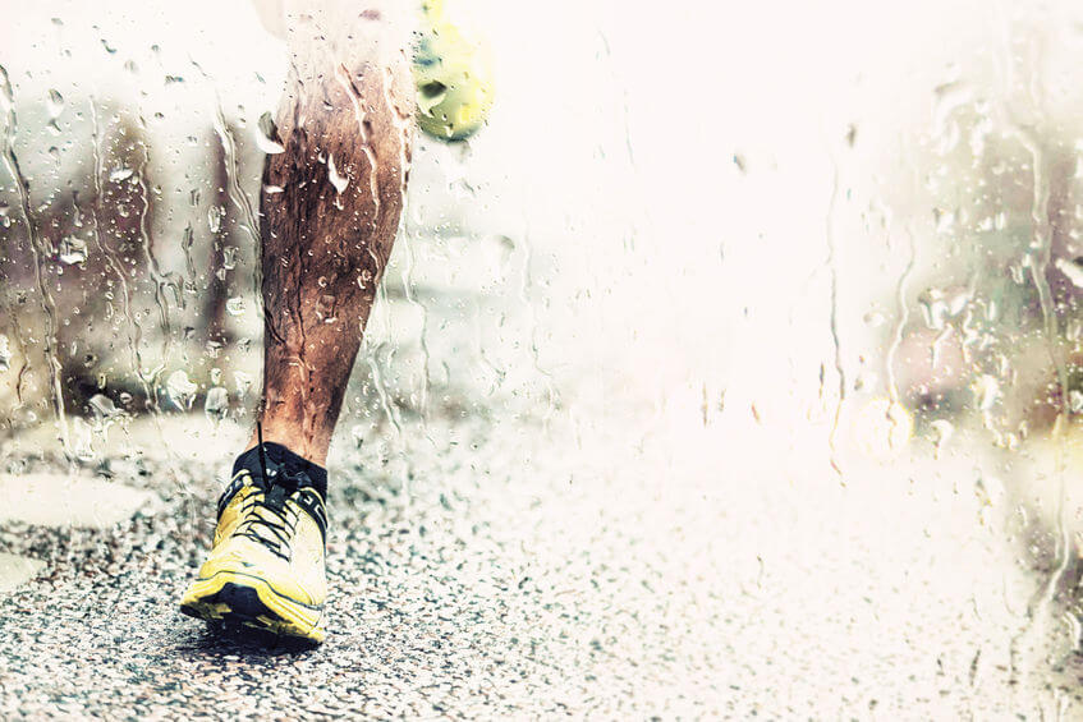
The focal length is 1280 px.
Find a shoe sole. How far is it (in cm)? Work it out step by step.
Location: (252, 606)
Edges: (188, 589), (322, 624)
Span in pixels = √((322 − 188)² + (624 − 589)²) = 138 px
True span ≈ 10.3 cm
Depth = focal length × true span / span in pixels = 1280 × 10.3 / 138 = 95.5 cm
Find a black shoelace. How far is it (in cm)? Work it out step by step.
Location: (270, 506)
Edges: (261, 424), (271, 552)
Span in pixels = √((271 − 261)² + (552 − 424)²) = 128 px
True span ≈ 10.4 cm
Depth = focal length × true span / span in pixels = 1280 × 10.4 / 128 = 104.0 cm
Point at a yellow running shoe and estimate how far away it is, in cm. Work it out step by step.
Location: (267, 548)
Edges: (255, 625), (283, 446)
Span in pixels = √((283 − 255)² + (625 − 446)²) = 181 px
True span ≈ 14.4 cm
Depth = focal length × true span / span in pixels = 1280 × 14.4 / 181 = 101.8 cm
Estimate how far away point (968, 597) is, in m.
1.07
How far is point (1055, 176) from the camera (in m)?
1.09
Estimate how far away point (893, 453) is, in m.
1.28
